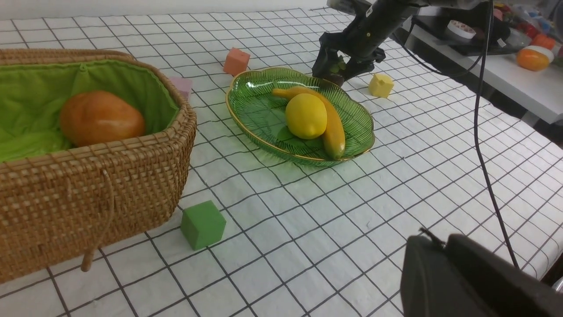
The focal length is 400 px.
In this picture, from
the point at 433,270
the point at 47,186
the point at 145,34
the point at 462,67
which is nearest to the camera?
the point at 433,270

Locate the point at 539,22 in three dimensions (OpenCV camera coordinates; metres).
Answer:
(1.030, -0.569, 1.607)

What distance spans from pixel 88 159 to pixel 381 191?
43.1cm

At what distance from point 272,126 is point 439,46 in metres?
0.975

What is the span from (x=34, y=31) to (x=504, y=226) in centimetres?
85.9

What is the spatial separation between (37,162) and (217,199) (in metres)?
0.234

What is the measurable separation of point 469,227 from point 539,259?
0.361ft

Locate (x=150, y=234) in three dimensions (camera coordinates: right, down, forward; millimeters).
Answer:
(-152, 79, 449)

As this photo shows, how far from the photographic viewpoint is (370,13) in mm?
659

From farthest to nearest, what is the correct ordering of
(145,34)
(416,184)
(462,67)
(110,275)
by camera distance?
(462,67), (145,34), (416,184), (110,275)

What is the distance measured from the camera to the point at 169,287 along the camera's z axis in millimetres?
411

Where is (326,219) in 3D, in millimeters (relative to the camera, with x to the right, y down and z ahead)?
(57, 78, 546)

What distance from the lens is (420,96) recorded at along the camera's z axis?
3.073 ft

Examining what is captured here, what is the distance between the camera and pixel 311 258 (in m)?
0.488

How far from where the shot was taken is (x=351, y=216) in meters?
0.564

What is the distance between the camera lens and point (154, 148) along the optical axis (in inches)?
14.71

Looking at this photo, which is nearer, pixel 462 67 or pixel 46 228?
pixel 46 228

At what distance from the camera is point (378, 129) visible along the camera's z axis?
765mm

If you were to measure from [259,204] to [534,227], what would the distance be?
46.9 cm

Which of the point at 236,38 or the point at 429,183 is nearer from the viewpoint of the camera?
the point at 429,183

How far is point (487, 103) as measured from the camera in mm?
1018

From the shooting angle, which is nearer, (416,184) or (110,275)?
(110,275)

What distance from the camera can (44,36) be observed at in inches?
27.27
